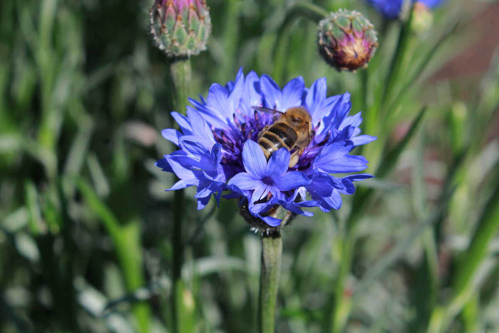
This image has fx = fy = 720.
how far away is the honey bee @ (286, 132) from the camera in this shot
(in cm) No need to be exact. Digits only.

15

